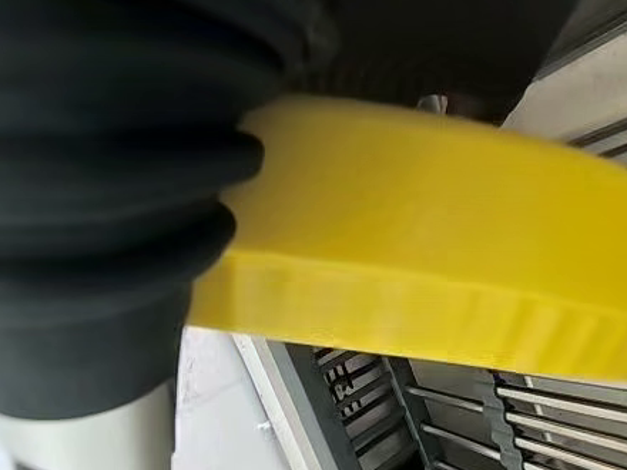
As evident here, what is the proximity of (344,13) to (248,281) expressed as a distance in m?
0.06

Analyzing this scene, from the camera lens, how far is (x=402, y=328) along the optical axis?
0.09 metres

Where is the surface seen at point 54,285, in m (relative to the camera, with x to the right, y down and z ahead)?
(-0.031, 0.006, 0.055)

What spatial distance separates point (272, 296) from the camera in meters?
0.09

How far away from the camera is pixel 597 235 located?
0.08 m

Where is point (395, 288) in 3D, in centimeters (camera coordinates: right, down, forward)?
(1.6, 1.1, 8.7)

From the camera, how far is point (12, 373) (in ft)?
0.21

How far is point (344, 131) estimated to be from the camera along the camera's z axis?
0.07 metres

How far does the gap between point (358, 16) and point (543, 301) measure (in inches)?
2.83

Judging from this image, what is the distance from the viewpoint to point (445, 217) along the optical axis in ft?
0.25

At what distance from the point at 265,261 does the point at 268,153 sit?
0.066ft

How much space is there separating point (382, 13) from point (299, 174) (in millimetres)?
49

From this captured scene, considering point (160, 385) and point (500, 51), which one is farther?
point (500, 51)

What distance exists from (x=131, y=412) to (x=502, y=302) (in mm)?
68

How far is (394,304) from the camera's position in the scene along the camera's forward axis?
0.09 m

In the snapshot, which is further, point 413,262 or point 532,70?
point 532,70

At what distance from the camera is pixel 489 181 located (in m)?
0.07

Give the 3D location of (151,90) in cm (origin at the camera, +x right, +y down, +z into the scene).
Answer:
(-1.9, -1.7, 5.6)

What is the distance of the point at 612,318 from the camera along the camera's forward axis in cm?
8.3

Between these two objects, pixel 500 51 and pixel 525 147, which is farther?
pixel 500 51
